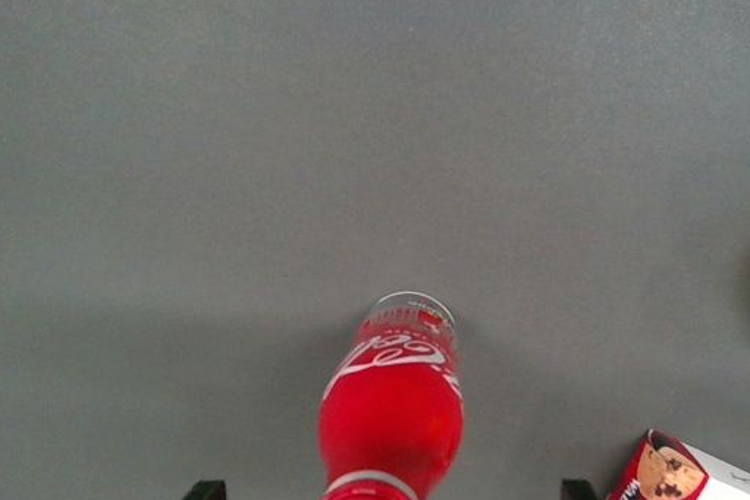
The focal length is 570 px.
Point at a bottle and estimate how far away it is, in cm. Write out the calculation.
Position in the image: (388, 442)
Endpoints: (318, 446), (451, 463)
Apparent size = √((451 − 318)² + (463 − 446)²) = 134 px
Actual size ≈ 4.5 cm
Depth = focal length × actual size / apparent size = 570 × 4.5 / 134 = 19.1 cm
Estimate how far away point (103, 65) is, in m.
0.278
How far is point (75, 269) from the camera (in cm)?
30.0
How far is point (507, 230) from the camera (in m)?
0.296
